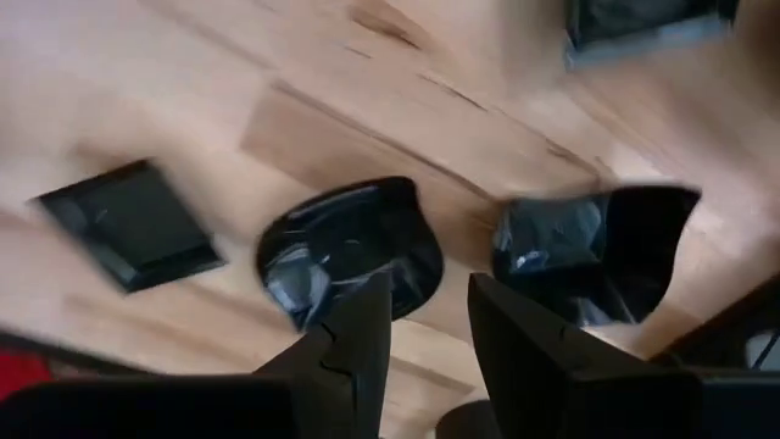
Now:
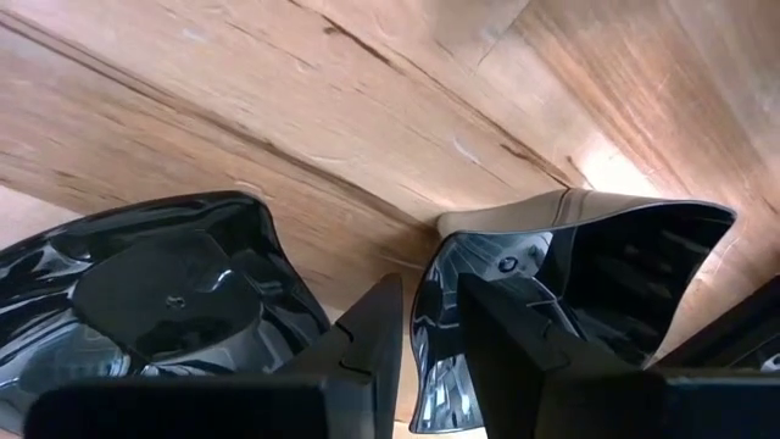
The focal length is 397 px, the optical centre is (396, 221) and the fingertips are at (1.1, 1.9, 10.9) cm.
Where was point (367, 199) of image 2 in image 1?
[465, 184]
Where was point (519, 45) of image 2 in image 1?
[559, 94]
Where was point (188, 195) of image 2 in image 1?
[375, 179]
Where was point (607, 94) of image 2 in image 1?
[622, 118]
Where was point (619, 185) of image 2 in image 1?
[636, 173]
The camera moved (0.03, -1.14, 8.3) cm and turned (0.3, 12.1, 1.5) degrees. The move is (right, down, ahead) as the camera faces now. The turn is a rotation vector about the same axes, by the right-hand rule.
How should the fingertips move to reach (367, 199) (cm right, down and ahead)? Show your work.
Same point in image 1: (465, 184)
Lens distortion: small
With the camera's turn undone = (465, 184) rotated by (-0.3, -12.1, -1.5) degrees = (380, 186)
Shift in x = 380 − 367 = 13 px
Pixels from centre = 380 − 396 = -16 px
Depth = (focal length × move right − pixels from centre × move ahead) ÷ shift = (397 × 0.03 − (-16) × 8.3) ÷ 13 = (11.91 − (-132.8)) ÷ 13 = 144.71 ÷ 13 = 11.1 cm
Right of the camera = (x − centre x) × depth ÷ focal length = (367 − 396) × 11.1 ÷ 397 = -0.8 cm
Down from the camera = (y − centre y) × depth ÷ focal length = (199 − 221) × 11.1 ÷ 397 = -0.6 cm
Offset = (right, down, depth) − fingertips = (-0.8, -0.6, 11.1) − (1.1, 1.9, 10.9) = (-1.9, -2.5, 0.2) cm
Between the fingers? no
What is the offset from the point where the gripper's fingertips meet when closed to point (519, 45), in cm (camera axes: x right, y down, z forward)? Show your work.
Same point in image 1: (559, 94)
Lens distortion: small
With the camera's turn undone = (559, 94) rotated by (-0.3, -12.1, -1.5) degrees = (464, 101)
Shift in y = 101 − 45 = 56 px
Pixels from centre = 101 − 221 = -120 px
Depth = (focal length × move down − pixels from centre × move ahead) ÷ shift = (397 × (-1.14) − (-120) × 8.3) ÷ 56 = (-452.58 − (-996)) ÷ 56 = 543.42 ÷ 56 = 9.7 cm
Right of the camera = (x − centre x) × depth ÷ focal length = (519 − 396) × 9.7 ÷ 397 = 3.0 cm
Down from the camera = (y − centre y) × depth ÷ focal length = (45 − 221) × 9.7 ÷ 397 = -4.3 cm
Offset = (right, down, depth) − fingertips = (3.0, -4.3, 9.7) − (1.1, 1.9, 10.9) = (1.9, -6.2, -1.2) cm
Between the fingers? no
